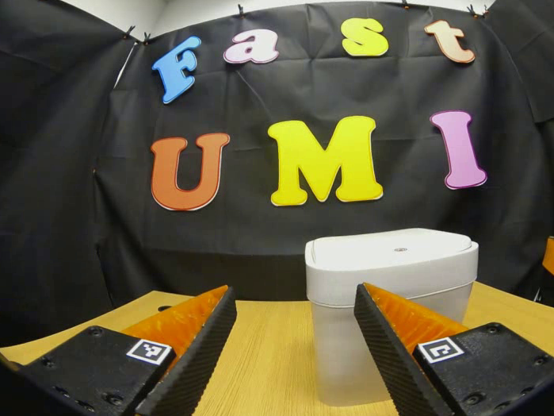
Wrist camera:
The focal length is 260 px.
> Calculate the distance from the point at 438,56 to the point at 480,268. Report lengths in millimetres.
907 mm.
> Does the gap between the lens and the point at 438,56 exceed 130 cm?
Nope.
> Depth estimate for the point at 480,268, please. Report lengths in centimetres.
62.0 cm.
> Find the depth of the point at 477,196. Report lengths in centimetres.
64.5 cm.
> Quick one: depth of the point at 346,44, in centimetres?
74.3 cm.
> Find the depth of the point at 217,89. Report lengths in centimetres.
80.8 cm.
